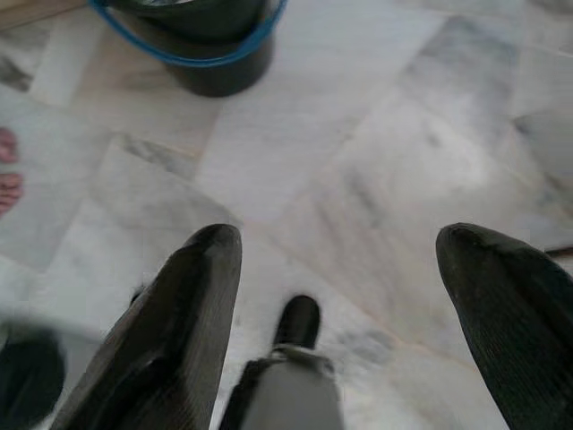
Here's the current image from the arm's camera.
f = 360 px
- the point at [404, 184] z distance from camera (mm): 667
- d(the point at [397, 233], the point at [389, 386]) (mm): 266
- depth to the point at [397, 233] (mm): 656
